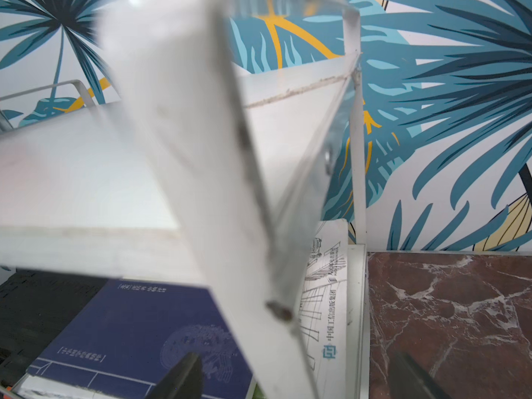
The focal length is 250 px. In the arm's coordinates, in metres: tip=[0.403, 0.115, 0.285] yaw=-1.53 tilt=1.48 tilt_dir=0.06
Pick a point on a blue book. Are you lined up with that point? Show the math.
Blue book: at (142, 323)
Going straight down, the gripper lands: below the picture
Offset right in the picture ≈ -0.142 m
Offset up in the picture ≈ 0.081 m
Picture right, in the arm's axes = (cos(yaw), sin(yaw)) = (cos(-1.53), sin(-1.53)) = (0.041, -0.999)
Picture up, in the arm's axes = (-sin(yaw), cos(yaw)) = (0.999, 0.041)
Move = offset right * picture right + offset up * picture up = -0.142 * (0.041, -0.999) + 0.081 * (0.999, 0.041) = (0.075, 0.145) m
New position = tip + move = (0.403, 0.115) + (0.075, 0.145) = (0.478, 0.260) m
Distance to move = sqrt(0.075^2 + 0.145^2) = 0.163 m
Lined up (within 0.02 m)? 0.163 >= 0.02, so no
